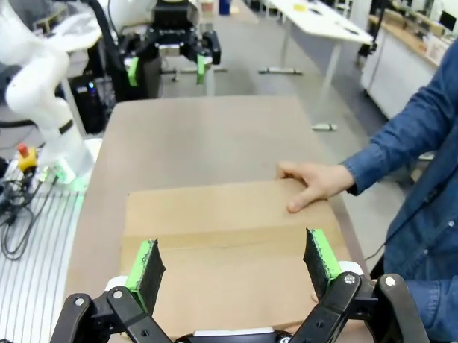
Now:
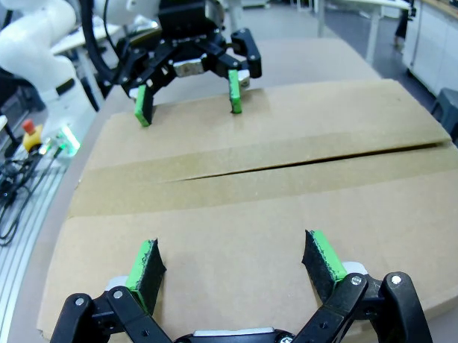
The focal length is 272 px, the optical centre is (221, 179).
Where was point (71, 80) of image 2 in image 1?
[71, 121]
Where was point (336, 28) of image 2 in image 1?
[302, 41]
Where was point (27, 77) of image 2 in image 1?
[32, 118]
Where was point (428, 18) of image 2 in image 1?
[390, 46]
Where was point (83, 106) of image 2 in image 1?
[78, 142]
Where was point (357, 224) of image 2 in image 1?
[268, 280]
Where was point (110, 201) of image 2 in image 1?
hidden
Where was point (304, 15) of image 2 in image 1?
[272, 23]
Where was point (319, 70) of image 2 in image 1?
[272, 133]
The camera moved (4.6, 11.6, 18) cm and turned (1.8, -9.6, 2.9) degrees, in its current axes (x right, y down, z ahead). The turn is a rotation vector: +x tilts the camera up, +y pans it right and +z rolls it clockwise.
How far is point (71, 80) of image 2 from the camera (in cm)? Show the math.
Same point in image 1: (71, 121)
Lens distortion: too large to triangulate
Depth by eye ≈ 54.7 cm
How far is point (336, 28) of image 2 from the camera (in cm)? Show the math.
Same point in image 1: (302, 41)
Lens distortion: too large to triangulate
Depth by eye ≈ 296.1 cm
